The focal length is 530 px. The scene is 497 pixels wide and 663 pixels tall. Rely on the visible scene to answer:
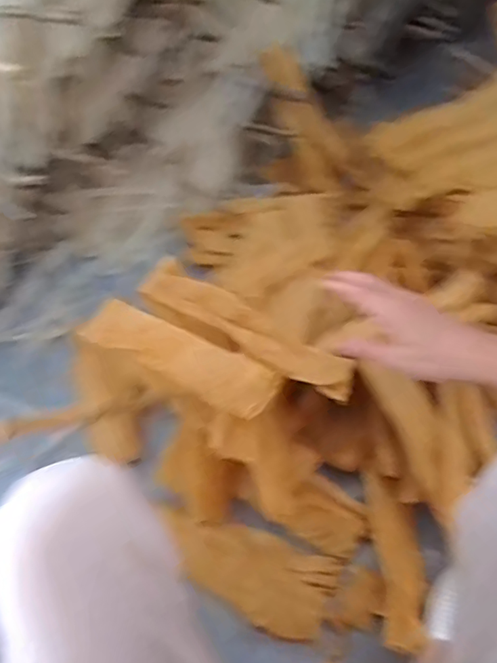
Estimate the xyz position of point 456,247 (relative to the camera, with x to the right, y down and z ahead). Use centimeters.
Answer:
(38.0, -15.3, 96.4)

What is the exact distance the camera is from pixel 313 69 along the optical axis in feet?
4.08

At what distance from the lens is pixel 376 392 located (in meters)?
0.77

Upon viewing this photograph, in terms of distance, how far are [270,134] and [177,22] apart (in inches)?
11.94

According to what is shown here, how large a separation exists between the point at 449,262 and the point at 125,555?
82.7 cm

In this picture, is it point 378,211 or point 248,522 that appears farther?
point 378,211

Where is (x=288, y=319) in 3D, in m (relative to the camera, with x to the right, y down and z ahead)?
(0.064, -0.019, 0.840)

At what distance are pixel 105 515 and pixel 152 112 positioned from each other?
1.03m

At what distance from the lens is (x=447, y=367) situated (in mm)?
416

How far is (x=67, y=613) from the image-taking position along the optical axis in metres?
0.34

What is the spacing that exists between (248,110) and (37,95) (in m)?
0.46

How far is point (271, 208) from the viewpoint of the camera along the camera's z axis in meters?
1.12

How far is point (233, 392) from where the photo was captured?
686 millimetres

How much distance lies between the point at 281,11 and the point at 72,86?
18.89 inches

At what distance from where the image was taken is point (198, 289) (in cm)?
76.4

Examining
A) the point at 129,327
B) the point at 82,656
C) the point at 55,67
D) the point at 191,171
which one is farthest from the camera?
the point at 191,171

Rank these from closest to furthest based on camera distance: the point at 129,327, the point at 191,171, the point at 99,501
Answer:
the point at 99,501
the point at 129,327
the point at 191,171

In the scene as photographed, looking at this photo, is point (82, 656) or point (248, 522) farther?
point (248, 522)

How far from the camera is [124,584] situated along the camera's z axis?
1.169 ft

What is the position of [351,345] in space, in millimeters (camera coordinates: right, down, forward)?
(92, 12, 469)

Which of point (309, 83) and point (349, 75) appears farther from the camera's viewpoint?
point (349, 75)

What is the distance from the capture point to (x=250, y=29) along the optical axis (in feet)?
3.78

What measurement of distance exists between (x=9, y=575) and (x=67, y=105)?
991mm
